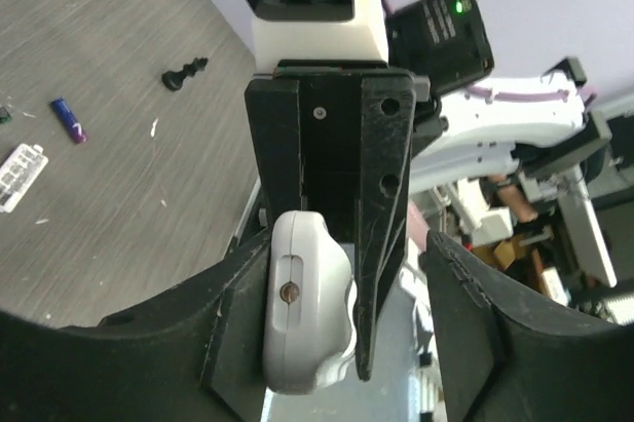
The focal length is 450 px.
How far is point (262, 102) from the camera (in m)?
0.181
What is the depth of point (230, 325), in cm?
8.1
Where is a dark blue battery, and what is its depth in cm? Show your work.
Pixel: (61, 108)
Opposite edges: (55, 100), (83, 142)
Span in pixels = sqrt((83 - 55)^2 + (142 - 100)^2) = 50 px
True span ≈ 4.4 cm
Depth = focal length * true span / span in pixels = 450 * 4.4 / 50 = 39.6 cm
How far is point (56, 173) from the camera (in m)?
0.384
